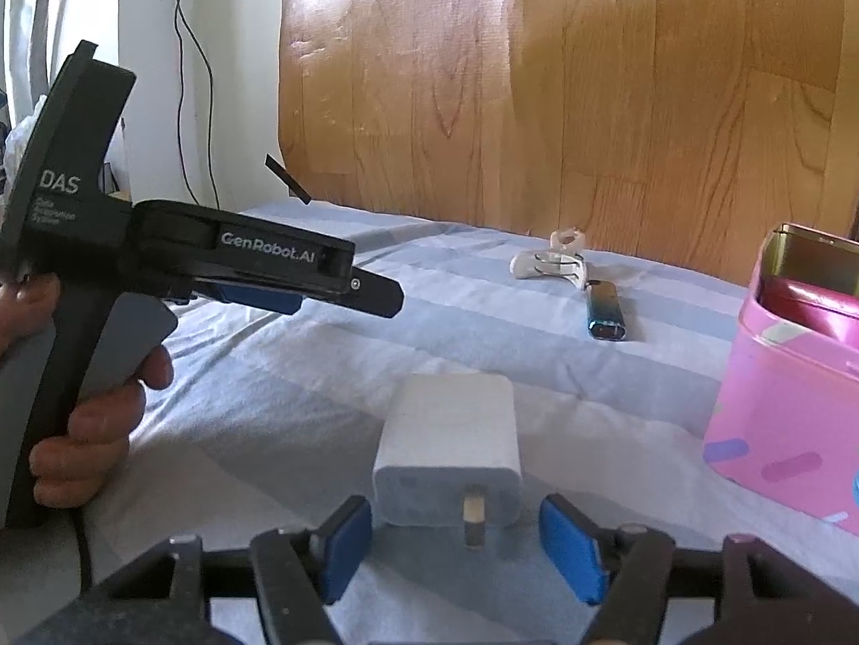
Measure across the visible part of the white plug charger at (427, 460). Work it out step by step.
Real size ≈ 4.0 cm
Opposite edges: (376, 460), (519, 460)
Size in pixels = 519 - 376 = 143 px
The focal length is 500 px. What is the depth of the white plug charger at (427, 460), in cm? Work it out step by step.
Depth = focal length × real size / size in pixels = 500 × 4.0 / 143 = 14.0 cm
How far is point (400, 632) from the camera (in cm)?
12.9
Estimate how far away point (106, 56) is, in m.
0.509
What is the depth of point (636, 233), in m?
0.467
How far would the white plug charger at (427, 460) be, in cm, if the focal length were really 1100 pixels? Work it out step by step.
Depth = focal length × real size / size in pixels = 1100 × 4.0 / 143 = 30.8 cm
